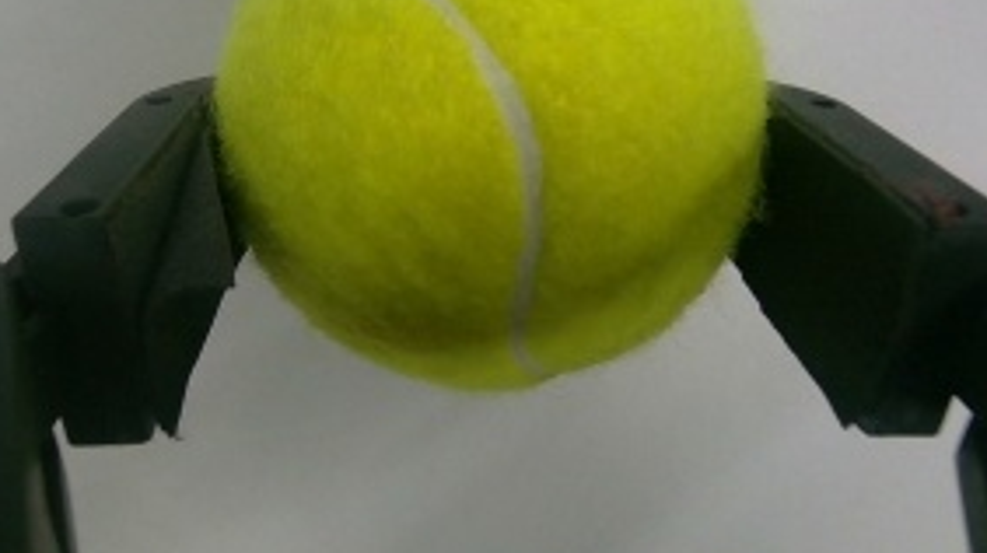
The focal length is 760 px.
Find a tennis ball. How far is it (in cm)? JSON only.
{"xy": [488, 99], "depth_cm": 7.7}
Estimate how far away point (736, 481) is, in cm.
19.7
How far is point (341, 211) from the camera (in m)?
0.085
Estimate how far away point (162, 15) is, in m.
0.150
